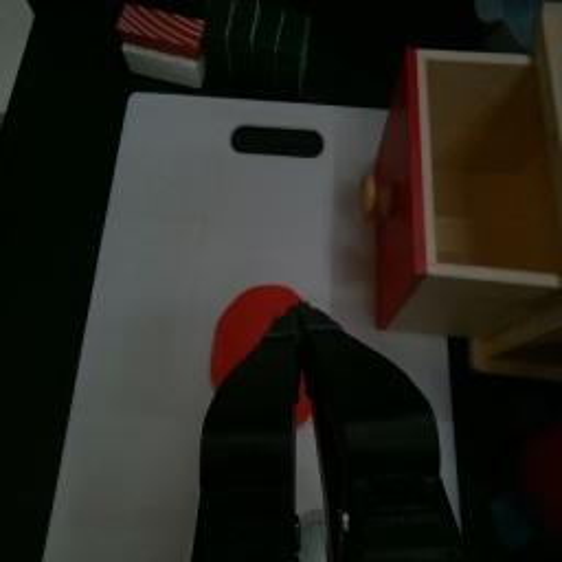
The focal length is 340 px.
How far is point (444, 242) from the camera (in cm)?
28.2
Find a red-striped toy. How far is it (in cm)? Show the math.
Position in the image: (159, 29)
Endpoints: (119, 35), (200, 54)
Size in pixels = √((200 − 119)² + (54 − 35)²) = 83 px
Physical size ≈ 7.9 cm
Distance from the camera = focal length × physical size ÷ size in pixels = 340 × 7.9 ÷ 83 = 32.4 cm
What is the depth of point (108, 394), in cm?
25.6
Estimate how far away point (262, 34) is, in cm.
30.0
